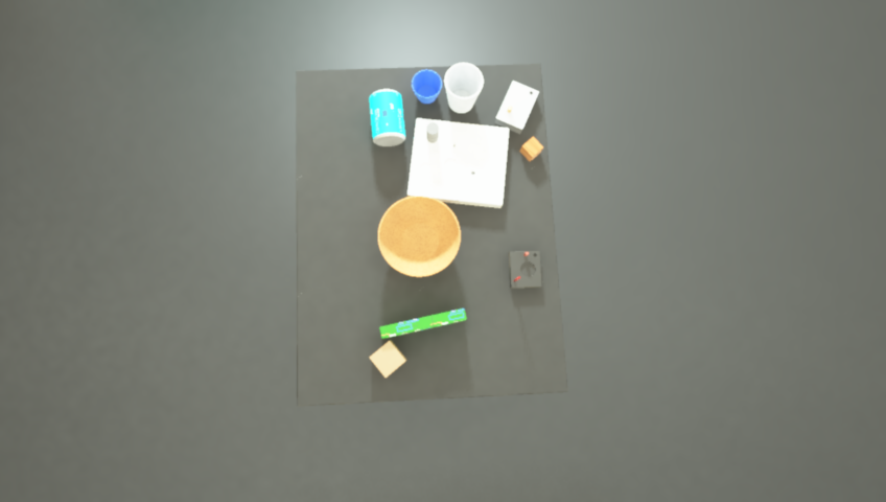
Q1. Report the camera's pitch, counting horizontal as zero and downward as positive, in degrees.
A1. 80°

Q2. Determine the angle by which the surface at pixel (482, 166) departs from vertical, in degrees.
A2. 90°

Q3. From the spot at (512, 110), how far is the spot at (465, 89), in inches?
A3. 5 inches

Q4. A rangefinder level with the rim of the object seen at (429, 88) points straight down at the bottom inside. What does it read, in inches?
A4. 2 inches

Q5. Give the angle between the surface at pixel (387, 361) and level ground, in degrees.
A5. 0°

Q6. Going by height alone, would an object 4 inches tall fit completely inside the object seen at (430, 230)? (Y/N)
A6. N

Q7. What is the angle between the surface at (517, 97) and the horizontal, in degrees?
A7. 0°

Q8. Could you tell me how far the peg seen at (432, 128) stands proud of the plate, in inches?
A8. 2 inches

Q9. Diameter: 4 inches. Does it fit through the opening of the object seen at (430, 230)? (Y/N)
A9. Y

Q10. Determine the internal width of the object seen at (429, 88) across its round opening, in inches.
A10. 3 inches

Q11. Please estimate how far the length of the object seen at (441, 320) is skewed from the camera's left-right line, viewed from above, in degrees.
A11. 13°

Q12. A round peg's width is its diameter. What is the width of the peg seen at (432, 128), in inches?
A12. 1 inch

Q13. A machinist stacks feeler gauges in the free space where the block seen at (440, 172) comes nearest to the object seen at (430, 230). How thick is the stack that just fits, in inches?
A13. 1 inch

